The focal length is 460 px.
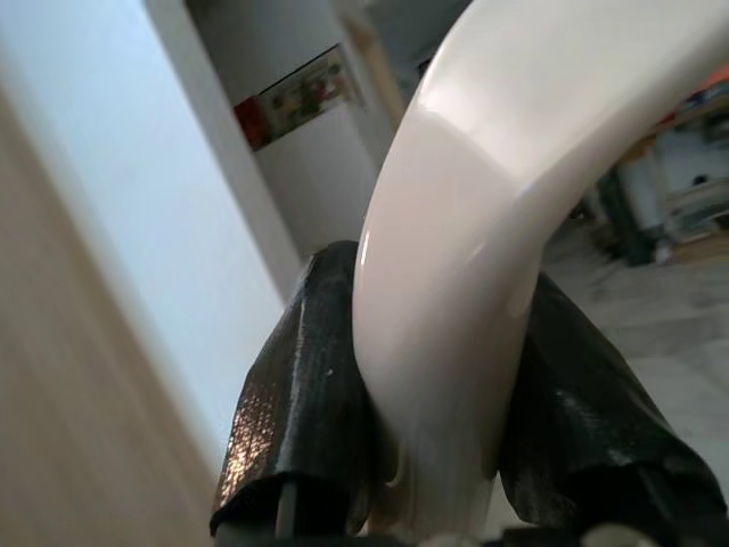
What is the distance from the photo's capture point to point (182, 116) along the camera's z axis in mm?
950

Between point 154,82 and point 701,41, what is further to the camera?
point 154,82

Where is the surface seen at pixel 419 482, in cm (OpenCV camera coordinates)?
(0.8, 3.1, 6.5)

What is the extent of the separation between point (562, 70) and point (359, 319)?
4.4 centimetres

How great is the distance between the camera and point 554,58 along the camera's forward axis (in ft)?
0.21

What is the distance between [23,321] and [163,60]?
61.0cm

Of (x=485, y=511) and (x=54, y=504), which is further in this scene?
(x=54, y=504)

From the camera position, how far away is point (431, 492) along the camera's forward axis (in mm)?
66

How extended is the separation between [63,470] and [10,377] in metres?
0.21

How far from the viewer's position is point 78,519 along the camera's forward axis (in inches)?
36.08

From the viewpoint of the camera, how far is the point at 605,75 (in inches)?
2.35

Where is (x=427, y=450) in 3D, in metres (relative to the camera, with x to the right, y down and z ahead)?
(0.008, 0.025, 0.061)

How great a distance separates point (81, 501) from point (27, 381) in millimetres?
268

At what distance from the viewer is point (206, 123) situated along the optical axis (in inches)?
38.32

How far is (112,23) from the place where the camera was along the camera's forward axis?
36.84 inches

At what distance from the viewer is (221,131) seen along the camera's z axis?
3.327 feet

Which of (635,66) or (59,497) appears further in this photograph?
(59,497)

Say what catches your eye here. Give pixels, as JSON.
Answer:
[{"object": "curved cream handle", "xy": [457, 286]}]
